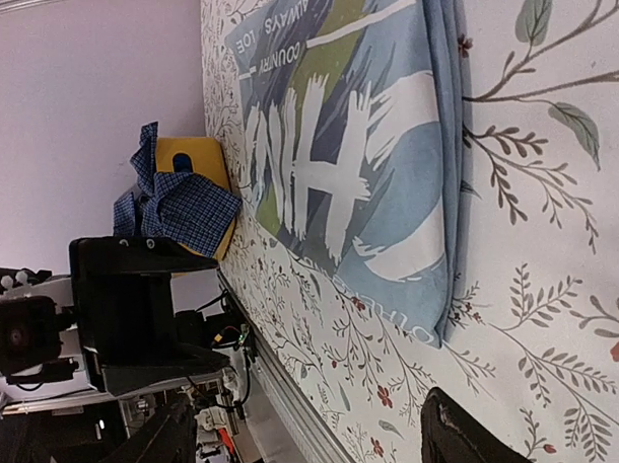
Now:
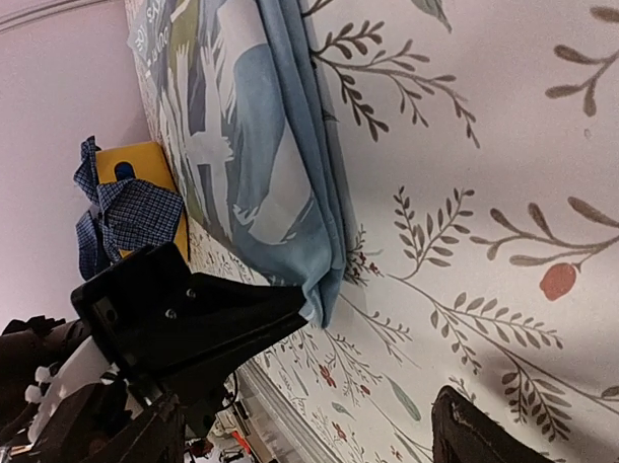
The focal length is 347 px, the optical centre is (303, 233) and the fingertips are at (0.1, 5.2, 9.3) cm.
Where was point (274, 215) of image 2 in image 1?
[403, 258]
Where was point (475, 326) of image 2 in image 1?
[555, 372]
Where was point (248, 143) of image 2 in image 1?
[394, 194]
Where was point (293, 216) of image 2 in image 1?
[425, 264]
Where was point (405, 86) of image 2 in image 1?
[551, 194]
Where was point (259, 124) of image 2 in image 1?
[417, 185]
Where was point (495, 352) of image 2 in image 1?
[565, 392]
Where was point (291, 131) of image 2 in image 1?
[442, 198]
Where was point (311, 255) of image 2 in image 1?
[428, 298]
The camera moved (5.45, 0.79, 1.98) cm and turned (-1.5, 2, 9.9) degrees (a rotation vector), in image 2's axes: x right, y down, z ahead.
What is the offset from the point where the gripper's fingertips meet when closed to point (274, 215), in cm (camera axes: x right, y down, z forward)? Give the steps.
Match in image 1: (403, 258)
Lens distortion: small
With the camera's turn undone = (403, 258) rotated by (1.5, -2, -9.9) degrees = (392, 232)
Parallax in x = 392 − 274 = 118 px
Pixels from centre = 392 − 303 = 89 px
Depth = (focal length × move right − pixels from centre × move ahead) / parallax = (347 × 5.45 − 89 × 1.98) / 118 = (1891.15 − 176.22) / 118 = 1714.93 / 118 = 14.5 cm
Right of the camera = (x − centre x) × depth / focal length = (274 − 303) × 14.5 / 347 = -1.2 cm
Down from the camera = (y − centre y) × depth / focal length = (215 − 233) × 14.5 / 347 = -0.8 cm
From the fingertips = (right, down, depth) − fingertips = (-1.2, -0.8, 14.5) − (0.1, 5.2, 9.3) = (-1.3, -6.0, 5.2) cm
Would the fingertips close on that exact spot? no
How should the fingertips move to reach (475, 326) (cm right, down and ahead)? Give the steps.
Match in image 1: (555, 372)
Lens distortion: too large to triangulate
Estimated depth ≈ 9.0 cm
Right of the camera ≈ 5.0 cm
Down from the camera ≈ 2.7 cm
From the fingertips = (right, down, depth) − fingertips = (5.0, 2.7, 9.0) − (0.1, 5.2, 9.3) = (4.9, -2.5, -0.3) cm
Would the fingertips close on that exact spot? no
